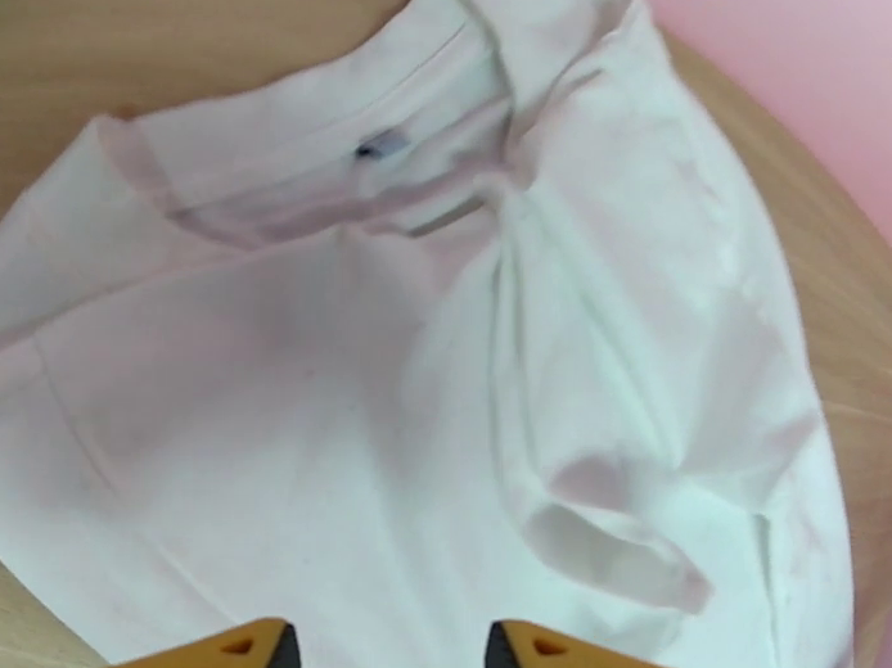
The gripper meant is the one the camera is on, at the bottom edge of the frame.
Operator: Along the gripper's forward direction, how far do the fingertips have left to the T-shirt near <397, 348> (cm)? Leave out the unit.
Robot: 9.0
